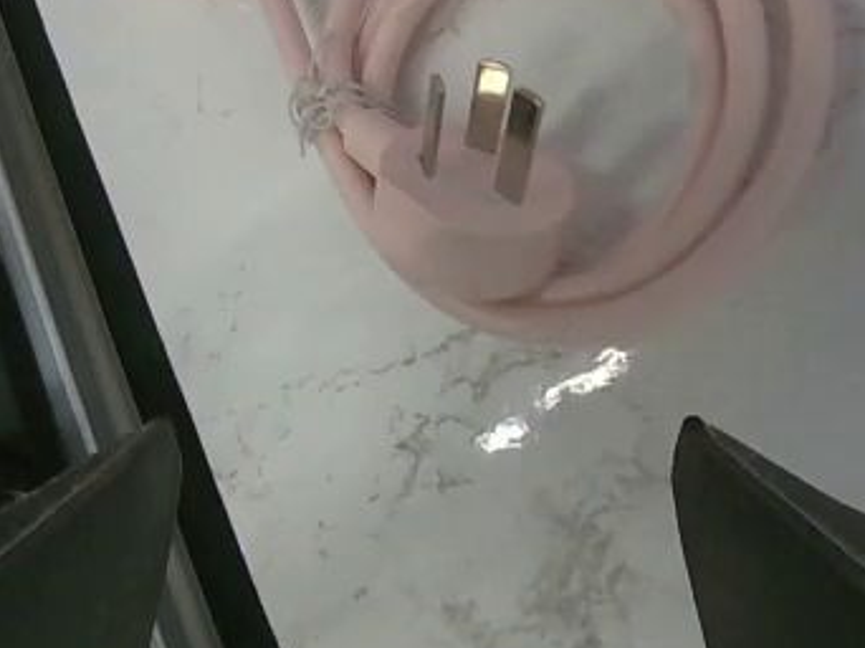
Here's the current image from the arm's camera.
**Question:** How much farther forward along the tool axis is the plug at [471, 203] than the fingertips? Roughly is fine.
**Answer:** 2 inches

